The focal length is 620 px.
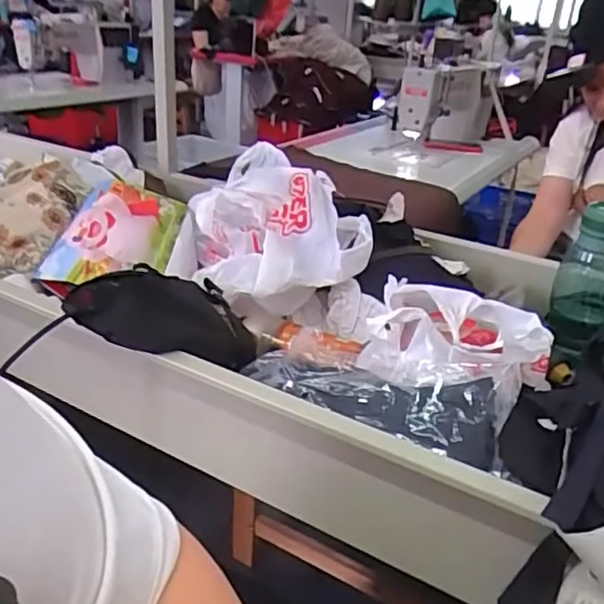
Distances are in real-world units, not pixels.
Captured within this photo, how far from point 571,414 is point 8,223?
2.566 ft

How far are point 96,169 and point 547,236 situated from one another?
99.1 cm

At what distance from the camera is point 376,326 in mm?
697

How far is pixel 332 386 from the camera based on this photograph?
2.132ft

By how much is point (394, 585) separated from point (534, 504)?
0.71 m

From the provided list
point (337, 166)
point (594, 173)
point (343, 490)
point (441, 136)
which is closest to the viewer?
point (343, 490)

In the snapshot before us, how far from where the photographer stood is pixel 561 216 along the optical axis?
1370mm

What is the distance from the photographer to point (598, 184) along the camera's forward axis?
4.220 ft

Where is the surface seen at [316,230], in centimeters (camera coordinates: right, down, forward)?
(2.1, -9.9, 85.4)

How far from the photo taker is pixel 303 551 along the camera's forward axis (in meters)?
1.20

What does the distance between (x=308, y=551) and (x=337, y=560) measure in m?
0.06

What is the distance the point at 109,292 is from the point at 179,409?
151 millimetres

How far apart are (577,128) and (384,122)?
30.49 inches

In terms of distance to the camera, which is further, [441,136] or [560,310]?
[441,136]

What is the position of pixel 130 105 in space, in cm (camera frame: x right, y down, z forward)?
(-66.3, -76.2, 239.3)

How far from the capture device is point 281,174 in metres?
0.96

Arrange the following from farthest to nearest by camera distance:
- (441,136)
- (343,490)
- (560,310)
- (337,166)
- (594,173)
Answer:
1. (441,136)
2. (337,166)
3. (594,173)
4. (560,310)
5. (343,490)

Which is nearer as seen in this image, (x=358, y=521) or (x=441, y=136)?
(x=358, y=521)

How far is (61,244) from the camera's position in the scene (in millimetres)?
902

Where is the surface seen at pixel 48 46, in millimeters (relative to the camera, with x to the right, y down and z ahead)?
(-873, -879, 2127)

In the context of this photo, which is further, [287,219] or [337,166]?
[337,166]

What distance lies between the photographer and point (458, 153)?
5.577 ft

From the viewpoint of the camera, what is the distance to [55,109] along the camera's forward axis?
2.43 metres
